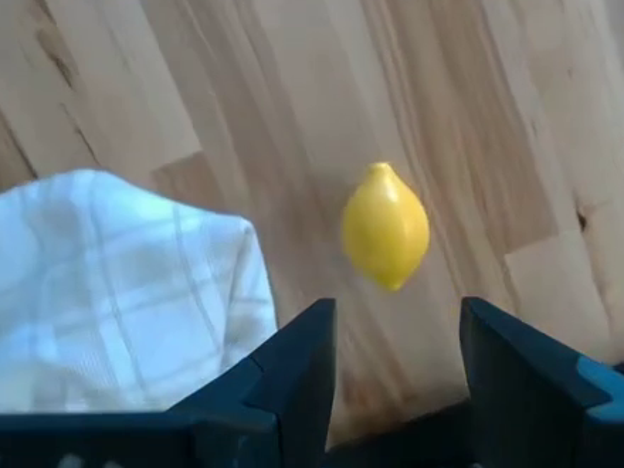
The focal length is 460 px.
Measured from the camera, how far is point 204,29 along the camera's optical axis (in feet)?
0.801

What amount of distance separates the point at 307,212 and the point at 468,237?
9.3 centimetres

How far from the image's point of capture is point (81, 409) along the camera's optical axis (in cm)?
25.7

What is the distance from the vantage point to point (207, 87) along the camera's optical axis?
250 millimetres

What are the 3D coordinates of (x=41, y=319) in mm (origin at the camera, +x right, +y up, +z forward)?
(-138, -44, 249)

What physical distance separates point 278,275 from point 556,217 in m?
0.163

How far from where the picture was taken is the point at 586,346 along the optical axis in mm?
263

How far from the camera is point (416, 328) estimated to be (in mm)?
267

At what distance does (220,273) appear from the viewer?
0.729ft

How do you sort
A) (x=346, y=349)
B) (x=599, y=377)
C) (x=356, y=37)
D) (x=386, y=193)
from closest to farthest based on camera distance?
(x=599, y=377) → (x=386, y=193) → (x=356, y=37) → (x=346, y=349)

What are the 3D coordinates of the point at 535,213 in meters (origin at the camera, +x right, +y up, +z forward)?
(0.127, 0.012, 0.251)

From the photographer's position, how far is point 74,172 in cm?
25.1

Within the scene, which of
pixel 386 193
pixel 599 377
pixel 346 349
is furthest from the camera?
pixel 346 349

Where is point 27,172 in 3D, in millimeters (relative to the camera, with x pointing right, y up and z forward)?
(-153, 33, 263)

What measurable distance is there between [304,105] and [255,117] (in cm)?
2.6

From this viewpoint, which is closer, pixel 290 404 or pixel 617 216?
pixel 290 404

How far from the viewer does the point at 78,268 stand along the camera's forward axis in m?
0.245

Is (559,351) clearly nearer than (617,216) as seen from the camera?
Yes

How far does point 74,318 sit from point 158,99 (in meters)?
0.122

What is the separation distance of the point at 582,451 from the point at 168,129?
243 mm

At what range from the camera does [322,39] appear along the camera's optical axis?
24.2cm

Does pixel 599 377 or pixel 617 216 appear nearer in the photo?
pixel 599 377

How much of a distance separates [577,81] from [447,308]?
145mm
